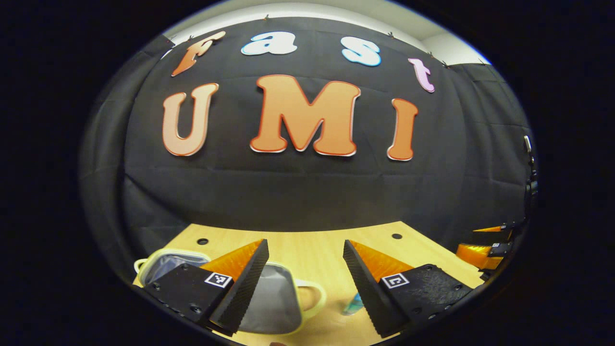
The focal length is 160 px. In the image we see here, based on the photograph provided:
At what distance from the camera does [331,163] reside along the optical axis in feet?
1.846

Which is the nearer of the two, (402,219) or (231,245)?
(231,245)

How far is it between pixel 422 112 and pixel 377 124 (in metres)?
0.297

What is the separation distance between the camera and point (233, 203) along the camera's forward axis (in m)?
0.580

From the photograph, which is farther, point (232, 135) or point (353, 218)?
point (353, 218)

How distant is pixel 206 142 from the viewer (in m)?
0.478

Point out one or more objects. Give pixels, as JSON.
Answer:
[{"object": "suitcase", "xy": [278, 298]}]

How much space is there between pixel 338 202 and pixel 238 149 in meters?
0.462

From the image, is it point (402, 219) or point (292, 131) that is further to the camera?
point (402, 219)

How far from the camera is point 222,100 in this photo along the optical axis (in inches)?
17.39

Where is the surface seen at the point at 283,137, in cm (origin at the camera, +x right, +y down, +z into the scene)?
(-7.9, -15.1, 50.8)

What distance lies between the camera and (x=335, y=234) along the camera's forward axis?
64.2 cm

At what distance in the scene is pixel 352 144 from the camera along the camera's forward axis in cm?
53.7

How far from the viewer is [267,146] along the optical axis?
1.668ft

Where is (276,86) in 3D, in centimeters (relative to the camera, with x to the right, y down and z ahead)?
(-10.5, -35.7, 45.1)

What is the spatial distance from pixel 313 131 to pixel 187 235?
74.0 cm

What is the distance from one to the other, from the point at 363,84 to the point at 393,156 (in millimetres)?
358

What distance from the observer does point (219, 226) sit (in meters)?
0.615
